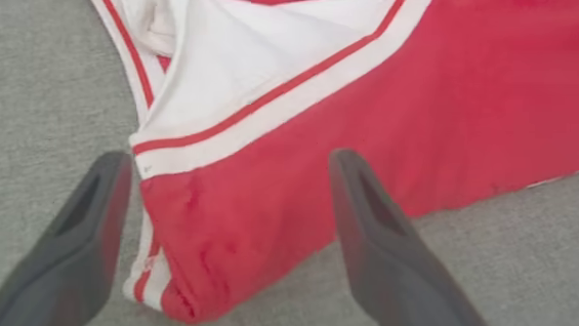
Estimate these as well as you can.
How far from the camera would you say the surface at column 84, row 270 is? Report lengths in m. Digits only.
0.080

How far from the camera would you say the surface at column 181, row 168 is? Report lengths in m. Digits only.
0.172

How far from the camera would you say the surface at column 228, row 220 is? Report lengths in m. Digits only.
0.161

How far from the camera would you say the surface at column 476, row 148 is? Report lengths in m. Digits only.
0.208

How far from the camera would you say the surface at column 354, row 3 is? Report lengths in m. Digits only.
0.225

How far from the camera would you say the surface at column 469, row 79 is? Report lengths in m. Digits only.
0.218

